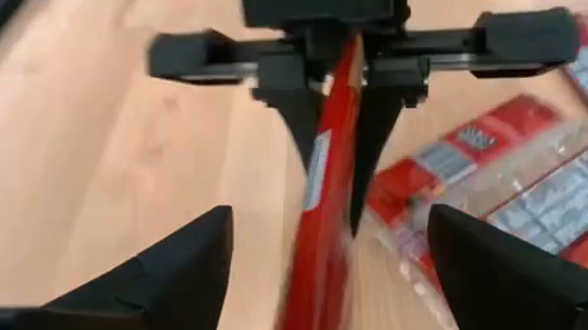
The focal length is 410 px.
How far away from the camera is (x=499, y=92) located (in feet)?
1.07

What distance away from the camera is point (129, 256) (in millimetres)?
262

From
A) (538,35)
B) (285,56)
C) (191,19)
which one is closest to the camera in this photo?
(538,35)

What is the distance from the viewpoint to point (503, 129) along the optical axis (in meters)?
0.29

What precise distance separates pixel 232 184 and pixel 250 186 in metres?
0.01

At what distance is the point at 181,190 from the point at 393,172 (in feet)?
0.48

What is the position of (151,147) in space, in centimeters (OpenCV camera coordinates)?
(-10.9, -1.4, 31.5)

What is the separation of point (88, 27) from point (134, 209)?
0.769 ft

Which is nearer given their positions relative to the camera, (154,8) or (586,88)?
(586,88)

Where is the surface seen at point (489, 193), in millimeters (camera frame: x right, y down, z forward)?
(125, 18, 263)

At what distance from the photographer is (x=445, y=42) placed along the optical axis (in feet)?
0.56

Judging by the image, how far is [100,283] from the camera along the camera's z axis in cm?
6.7

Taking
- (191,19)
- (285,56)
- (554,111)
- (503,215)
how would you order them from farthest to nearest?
(191,19) > (554,111) > (503,215) > (285,56)

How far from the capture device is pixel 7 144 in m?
0.33

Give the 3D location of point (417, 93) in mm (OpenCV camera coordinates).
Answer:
(52, -30, 174)

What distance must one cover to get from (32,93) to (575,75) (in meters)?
0.45

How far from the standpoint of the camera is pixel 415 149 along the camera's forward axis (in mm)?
298

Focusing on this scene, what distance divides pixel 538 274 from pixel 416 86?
0.12 metres

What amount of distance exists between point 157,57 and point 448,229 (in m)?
0.15

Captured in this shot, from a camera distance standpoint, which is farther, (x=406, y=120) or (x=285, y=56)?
(x=406, y=120)

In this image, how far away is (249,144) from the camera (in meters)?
0.31

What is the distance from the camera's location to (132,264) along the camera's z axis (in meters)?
0.07
